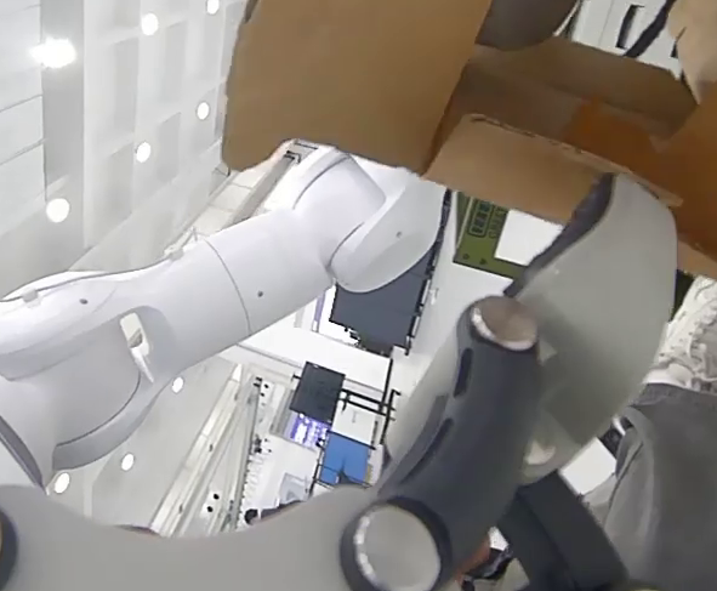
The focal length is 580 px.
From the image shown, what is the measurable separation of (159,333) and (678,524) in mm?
425

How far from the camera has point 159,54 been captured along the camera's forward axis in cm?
495.1

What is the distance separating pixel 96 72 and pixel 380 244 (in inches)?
188.08

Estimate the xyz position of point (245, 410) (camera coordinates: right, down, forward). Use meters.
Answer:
(-0.977, 0.962, 5.179)

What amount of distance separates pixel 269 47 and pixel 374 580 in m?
0.07

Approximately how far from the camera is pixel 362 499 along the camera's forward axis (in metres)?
0.07

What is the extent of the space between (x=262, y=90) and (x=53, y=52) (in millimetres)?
4973

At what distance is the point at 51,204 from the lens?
4.46 meters

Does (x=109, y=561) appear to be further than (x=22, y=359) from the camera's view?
No

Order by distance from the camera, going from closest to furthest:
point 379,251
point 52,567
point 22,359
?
point 52,567
point 22,359
point 379,251

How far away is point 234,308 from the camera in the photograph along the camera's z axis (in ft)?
1.52

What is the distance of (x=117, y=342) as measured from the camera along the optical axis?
0.43 m

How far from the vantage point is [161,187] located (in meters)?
5.62

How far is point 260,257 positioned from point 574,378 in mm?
396

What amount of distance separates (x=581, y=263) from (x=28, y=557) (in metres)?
0.08

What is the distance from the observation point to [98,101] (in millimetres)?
4470

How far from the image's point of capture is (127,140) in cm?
497.0

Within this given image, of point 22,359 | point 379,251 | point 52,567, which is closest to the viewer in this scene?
point 52,567

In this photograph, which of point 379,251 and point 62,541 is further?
point 379,251

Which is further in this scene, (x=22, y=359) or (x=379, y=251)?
(x=379, y=251)

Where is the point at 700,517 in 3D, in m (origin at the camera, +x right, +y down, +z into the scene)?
(0.256, 0.165, 0.549)

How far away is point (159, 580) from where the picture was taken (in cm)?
6.2

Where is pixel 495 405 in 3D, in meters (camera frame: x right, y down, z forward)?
(0.016, 0.013, 0.081)
